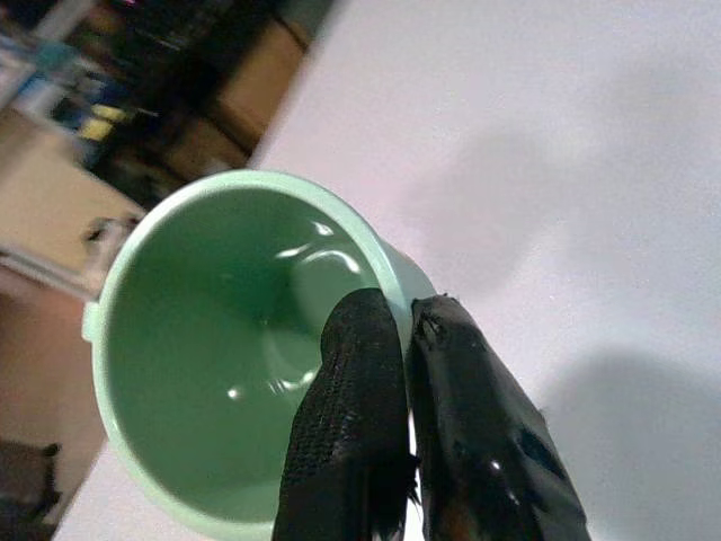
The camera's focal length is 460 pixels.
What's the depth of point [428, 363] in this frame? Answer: About 2.8 in.
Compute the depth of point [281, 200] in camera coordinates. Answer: I'd say 4.7 in.
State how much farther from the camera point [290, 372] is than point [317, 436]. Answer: Just about 4.3 in.
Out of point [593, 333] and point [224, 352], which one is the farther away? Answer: The more distant is point [593, 333].
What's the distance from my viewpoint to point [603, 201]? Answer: That's 11.1 in.
